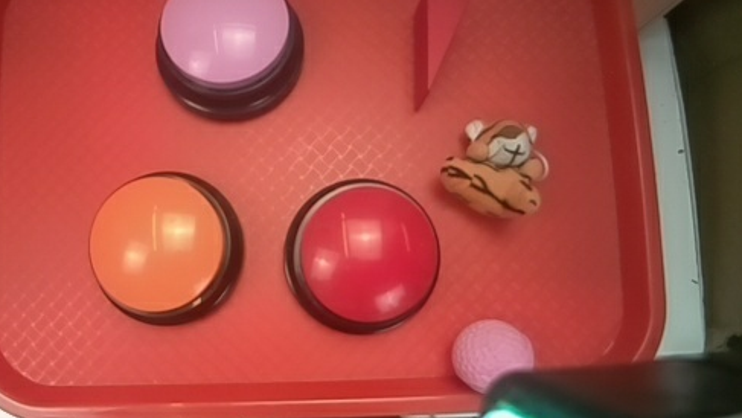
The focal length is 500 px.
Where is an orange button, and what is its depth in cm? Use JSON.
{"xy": [162, 244], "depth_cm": 26.2}
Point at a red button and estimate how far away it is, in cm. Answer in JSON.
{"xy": [363, 254], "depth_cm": 26.4}
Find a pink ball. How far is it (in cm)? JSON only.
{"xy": [492, 351], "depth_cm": 27.2}
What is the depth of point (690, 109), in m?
0.311
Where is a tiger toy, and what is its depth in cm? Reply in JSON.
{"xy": [492, 168], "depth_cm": 27.2}
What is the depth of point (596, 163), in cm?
30.1
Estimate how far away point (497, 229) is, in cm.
29.7
